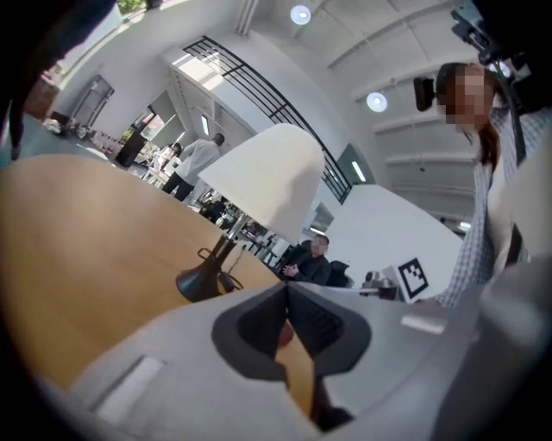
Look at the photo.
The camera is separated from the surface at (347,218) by 9.8 ft.
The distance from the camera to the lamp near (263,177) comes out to 0.5 ft.
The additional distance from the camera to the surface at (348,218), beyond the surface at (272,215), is 9.2 ft.
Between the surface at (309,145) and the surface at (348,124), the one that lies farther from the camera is the surface at (348,124).
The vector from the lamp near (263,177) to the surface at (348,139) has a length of 14.7 ft.
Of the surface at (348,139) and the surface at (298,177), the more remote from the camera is the surface at (348,139).
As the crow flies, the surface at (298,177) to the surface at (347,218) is 10.6 ft.
